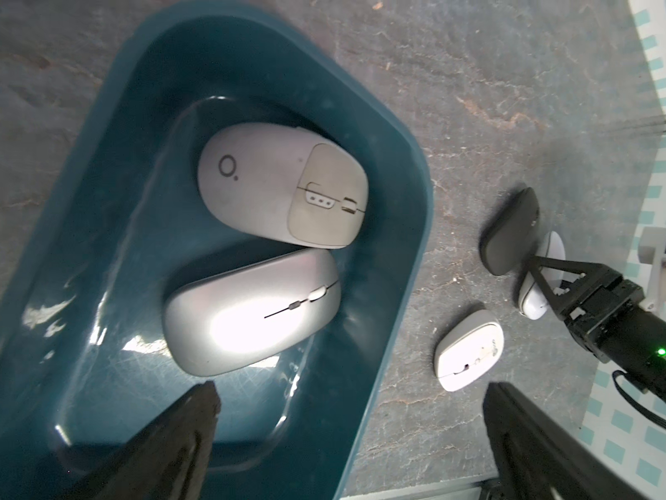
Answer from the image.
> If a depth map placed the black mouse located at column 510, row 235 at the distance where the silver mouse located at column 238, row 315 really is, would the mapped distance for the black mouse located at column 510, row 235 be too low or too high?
too low
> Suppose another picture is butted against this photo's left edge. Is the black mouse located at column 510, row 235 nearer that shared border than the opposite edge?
no
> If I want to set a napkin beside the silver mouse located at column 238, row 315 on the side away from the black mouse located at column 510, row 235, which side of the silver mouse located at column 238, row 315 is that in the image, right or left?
left
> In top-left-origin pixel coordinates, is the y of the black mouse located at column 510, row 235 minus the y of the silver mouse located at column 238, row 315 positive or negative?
negative
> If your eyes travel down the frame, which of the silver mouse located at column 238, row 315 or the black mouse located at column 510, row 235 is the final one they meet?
the silver mouse
